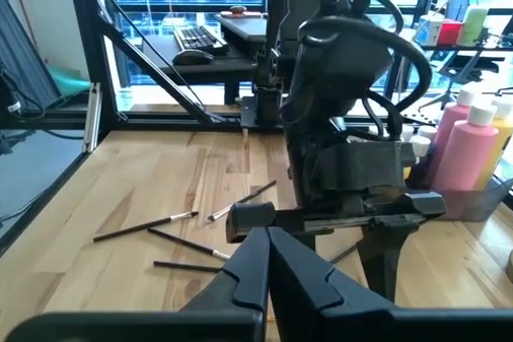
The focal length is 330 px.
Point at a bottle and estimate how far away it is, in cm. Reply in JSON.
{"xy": [473, 133], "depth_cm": 42.2}
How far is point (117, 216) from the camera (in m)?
0.480
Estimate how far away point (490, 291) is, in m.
0.373
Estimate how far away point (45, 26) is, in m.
3.015
